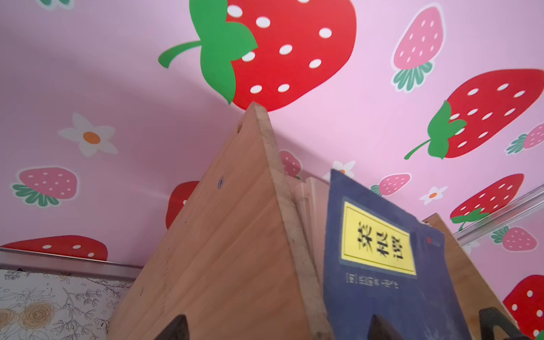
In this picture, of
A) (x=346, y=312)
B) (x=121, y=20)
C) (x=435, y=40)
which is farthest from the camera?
(x=435, y=40)

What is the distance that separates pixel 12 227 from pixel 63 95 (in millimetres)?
279

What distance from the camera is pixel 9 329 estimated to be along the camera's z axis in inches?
14.02

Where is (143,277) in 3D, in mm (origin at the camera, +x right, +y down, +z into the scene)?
(-175, 138, 321)

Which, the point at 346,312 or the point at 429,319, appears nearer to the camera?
the point at 346,312

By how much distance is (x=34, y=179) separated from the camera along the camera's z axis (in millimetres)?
353

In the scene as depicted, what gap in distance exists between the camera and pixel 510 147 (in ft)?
1.56

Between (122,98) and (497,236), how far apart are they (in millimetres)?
933

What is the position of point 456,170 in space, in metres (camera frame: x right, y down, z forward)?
(0.400, 0.003, 0.501)

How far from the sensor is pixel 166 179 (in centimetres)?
39.5

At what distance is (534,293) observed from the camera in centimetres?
54.8

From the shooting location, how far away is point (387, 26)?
296 millimetres

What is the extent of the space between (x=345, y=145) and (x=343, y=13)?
18.5 cm

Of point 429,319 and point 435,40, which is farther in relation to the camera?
point 435,40

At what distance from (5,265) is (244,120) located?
50.9cm

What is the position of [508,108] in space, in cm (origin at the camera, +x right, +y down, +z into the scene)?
(40.9, -9.8, 40.7)

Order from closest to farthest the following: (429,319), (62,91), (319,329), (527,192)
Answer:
(319,329) → (429,319) → (62,91) → (527,192)

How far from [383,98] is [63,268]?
0.62 m

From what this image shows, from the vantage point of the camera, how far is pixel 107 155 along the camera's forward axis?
0.35 m

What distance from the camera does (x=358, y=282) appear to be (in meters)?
0.13

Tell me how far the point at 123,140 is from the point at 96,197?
0.408 feet

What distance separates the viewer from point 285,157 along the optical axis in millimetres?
407

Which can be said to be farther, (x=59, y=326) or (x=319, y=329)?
(x=59, y=326)
